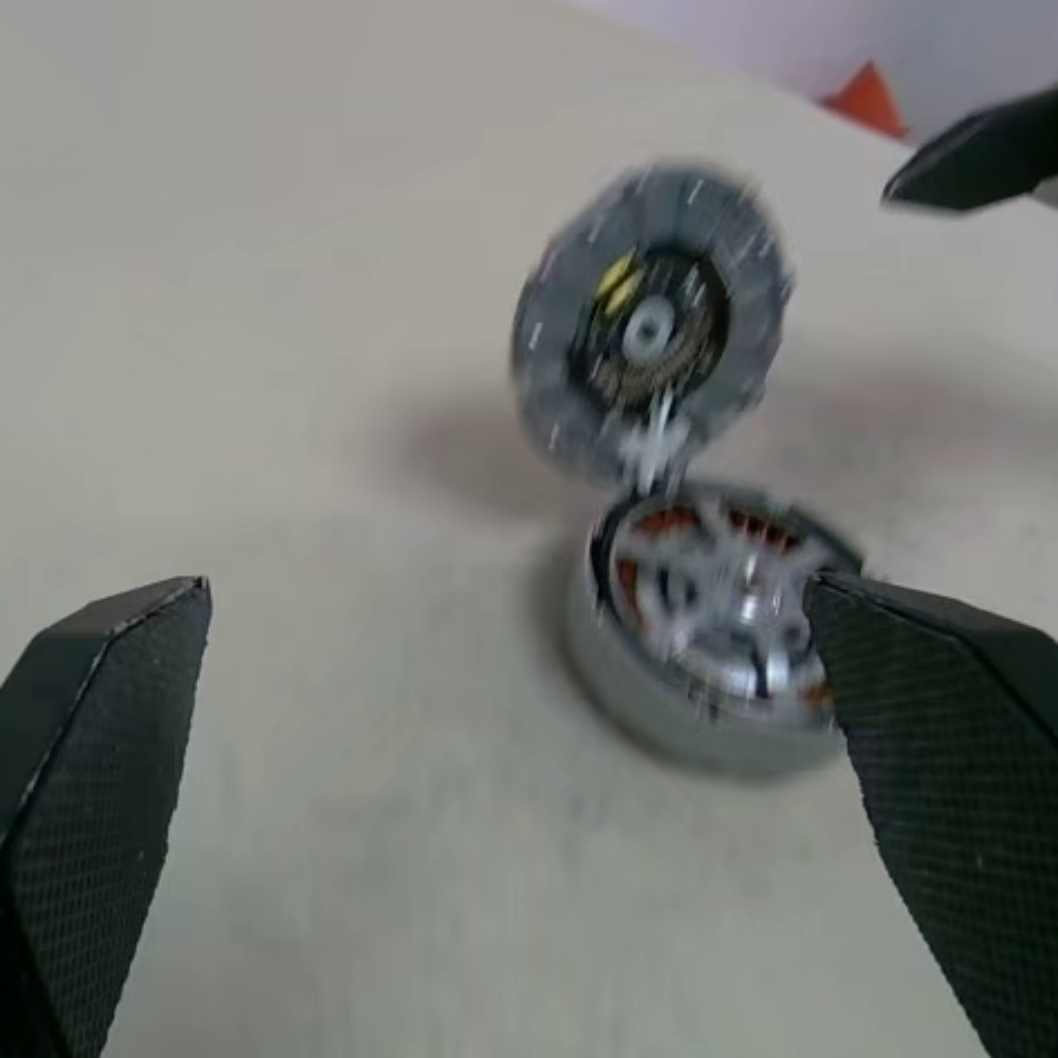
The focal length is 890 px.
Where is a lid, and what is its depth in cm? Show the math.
Location: (655, 301)
Edges: (531, 437), (766, 215)
Size in the image = √((766 - 531)² + (437 - 215)²) = 323 px
Physical size ≈ 9.1 cm
Distance = focal length × physical size / size in the image = 890 × 9.1 / 323 = 25.1 cm
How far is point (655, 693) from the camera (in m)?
0.22
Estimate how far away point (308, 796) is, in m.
0.22
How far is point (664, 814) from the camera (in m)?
0.23
